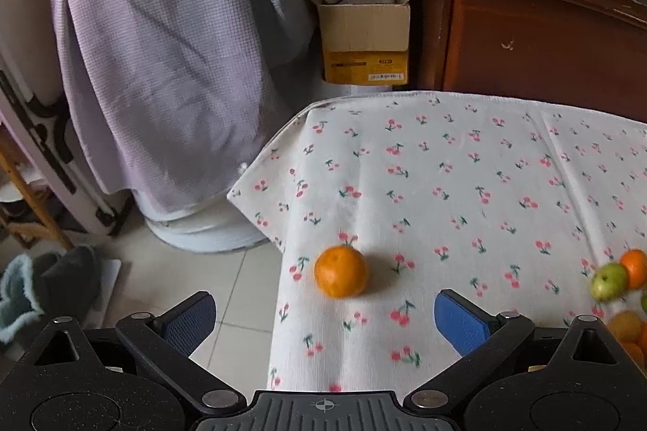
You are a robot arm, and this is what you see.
Would you say the cardboard box at 363,38 is farther from the viewer than the orange at 340,267, or closer to the viewer?
farther
Is the width of the orange at 340,267 shorter than 15 millimeters? Answer yes or no.
no
In the image, does the orange at 340,267 appear up or down from the cardboard box at 363,38?
down
